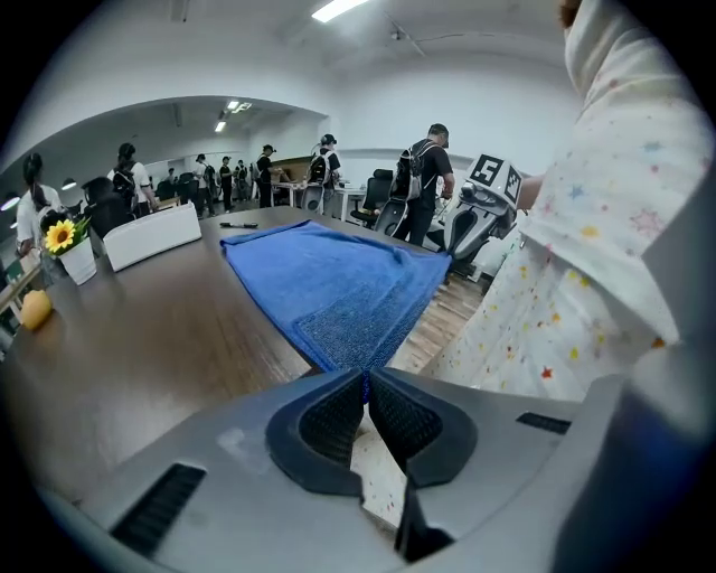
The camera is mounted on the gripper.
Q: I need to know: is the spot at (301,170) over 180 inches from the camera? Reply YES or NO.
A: NO
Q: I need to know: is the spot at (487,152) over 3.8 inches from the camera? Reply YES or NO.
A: YES
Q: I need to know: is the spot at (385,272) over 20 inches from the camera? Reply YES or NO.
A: NO
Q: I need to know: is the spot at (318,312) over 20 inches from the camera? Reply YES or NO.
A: NO
